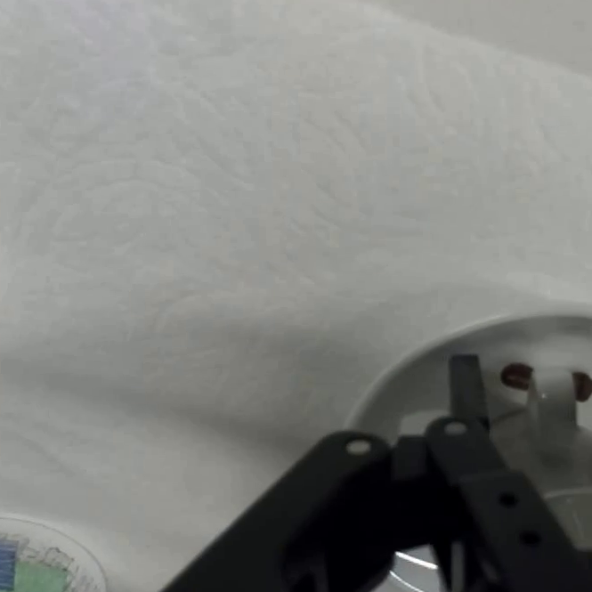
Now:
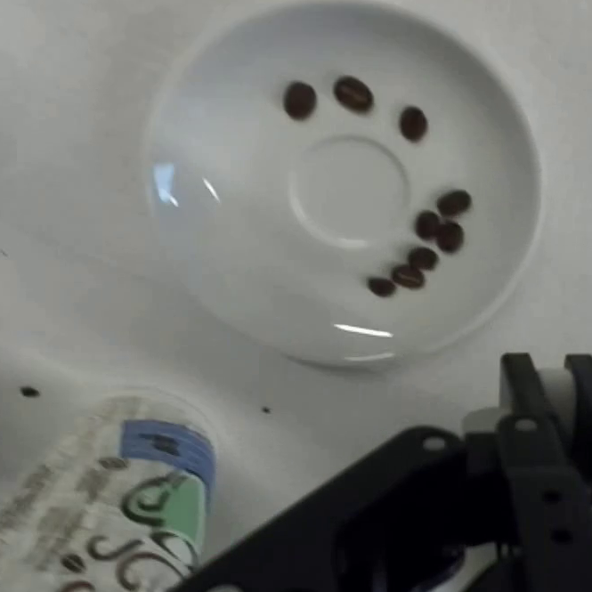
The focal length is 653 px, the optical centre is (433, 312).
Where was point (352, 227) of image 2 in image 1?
hidden
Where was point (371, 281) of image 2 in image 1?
hidden
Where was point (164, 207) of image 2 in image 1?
hidden
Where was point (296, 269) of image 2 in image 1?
hidden
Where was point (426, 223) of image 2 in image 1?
out of view
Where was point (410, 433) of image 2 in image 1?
on the gripper
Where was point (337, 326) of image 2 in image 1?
hidden
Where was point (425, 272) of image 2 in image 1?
out of view
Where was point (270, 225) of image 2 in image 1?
hidden
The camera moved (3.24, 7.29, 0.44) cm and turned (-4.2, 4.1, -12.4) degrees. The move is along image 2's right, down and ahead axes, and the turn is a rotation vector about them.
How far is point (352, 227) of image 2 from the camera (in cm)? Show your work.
Same point in image 1: hidden, so can't triangulate
Estimated depth ≈ 21.9 cm
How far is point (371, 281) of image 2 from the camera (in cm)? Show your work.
Same point in image 1: hidden, so can't triangulate
Estimated depth ≈ 23.0 cm
